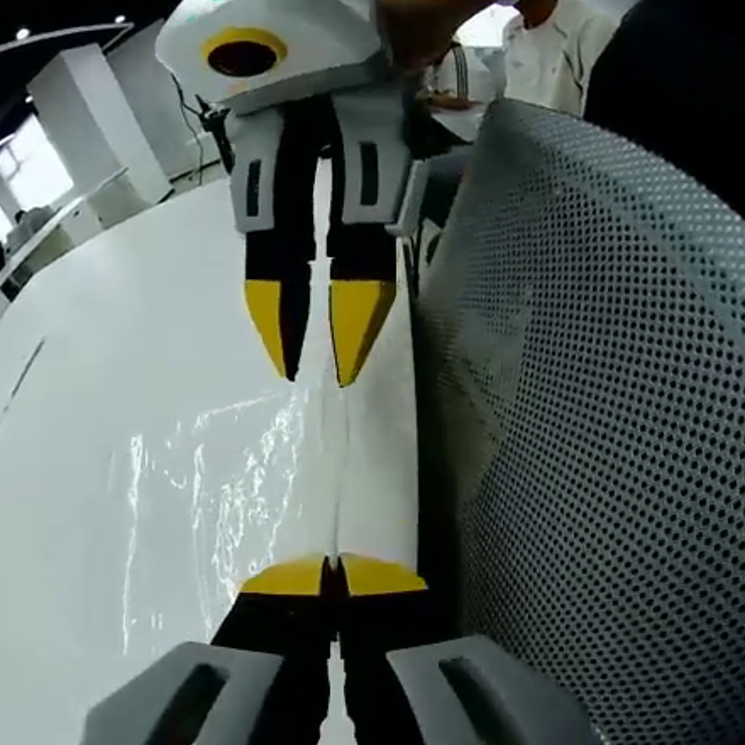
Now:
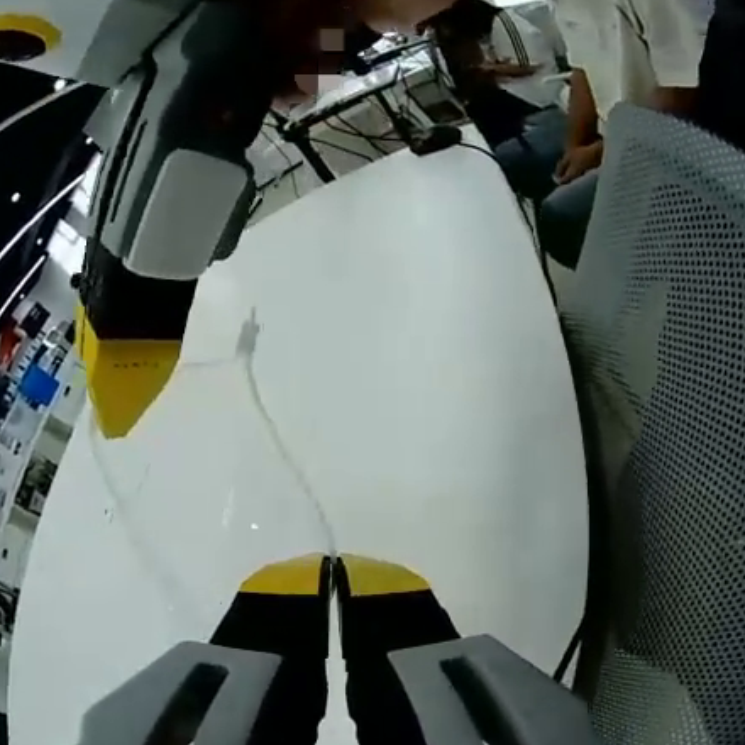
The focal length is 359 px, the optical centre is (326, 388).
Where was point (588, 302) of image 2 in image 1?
[440, 291]
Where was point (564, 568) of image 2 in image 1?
[394, 547]
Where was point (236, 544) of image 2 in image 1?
[76, 510]
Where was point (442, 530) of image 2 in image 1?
[265, 501]
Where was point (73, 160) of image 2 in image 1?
[7, 117]
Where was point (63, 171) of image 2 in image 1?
out of view
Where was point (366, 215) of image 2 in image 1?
hidden
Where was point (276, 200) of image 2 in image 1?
[186, 194]
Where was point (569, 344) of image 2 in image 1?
[419, 333]
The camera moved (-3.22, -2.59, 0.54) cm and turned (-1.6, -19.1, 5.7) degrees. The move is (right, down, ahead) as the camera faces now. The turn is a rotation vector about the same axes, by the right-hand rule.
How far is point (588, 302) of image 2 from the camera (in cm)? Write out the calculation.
Match in image 1: (440, 291)
Lens distortion: too large to triangulate
Depth by eye ≈ 18.4 cm
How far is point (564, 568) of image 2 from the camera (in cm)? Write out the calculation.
Match in image 1: (394, 547)
Lens distortion: too large to triangulate
Depth by eye ≈ 14.3 cm
